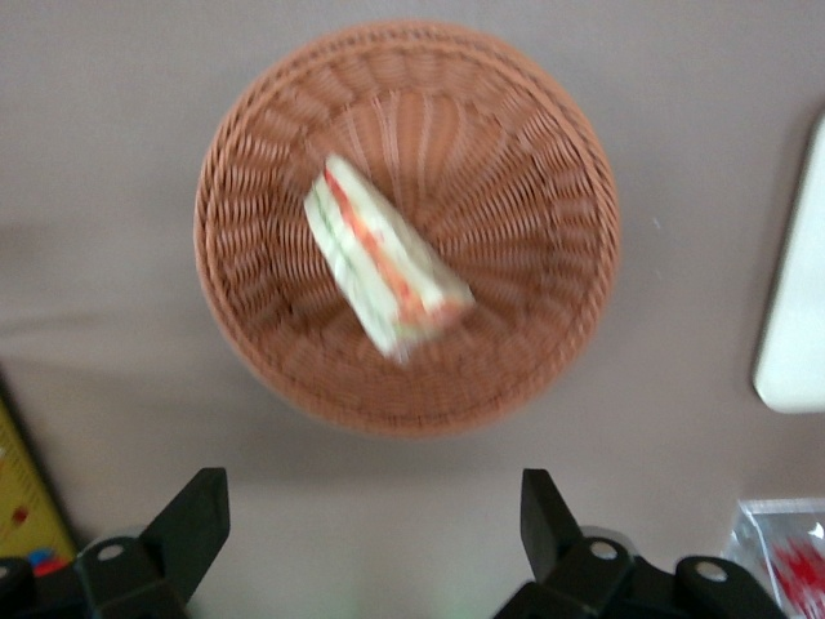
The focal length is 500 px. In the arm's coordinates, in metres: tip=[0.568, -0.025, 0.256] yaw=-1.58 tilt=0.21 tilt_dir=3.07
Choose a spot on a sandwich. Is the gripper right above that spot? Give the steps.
Sandwich: at (384, 274)
Going straight down, the gripper lands at: (395, 324)
Gap right in the picture ~ -0.007 m
Gap up in the picture ~ 0.024 m
Picture right, in the arm's axes = (cos(yaw), sin(yaw)) = (cos(-1.58), sin(-1.58)) = (-0.009, -1.000)
Picture up, in the arm's axes = (-sin(yaw), cos(yaw)) = (1.000, -0.009)
Move = gap right * picture right + gap up * picture up = -0.007 * (-0.009, -1.000) + 0.024 * (1.000, -0.009) = (0.024, 0.007) m
Goal = tip + move = (0.568, -0.025) + (0.024, 0.007) = (0.592, -0.018) m
Distance to move = sqrt(0.024**2 + 0.007**2) = 0.025 m
Lined up (within 0.02 m)? 0.025 >= 0.02, so no
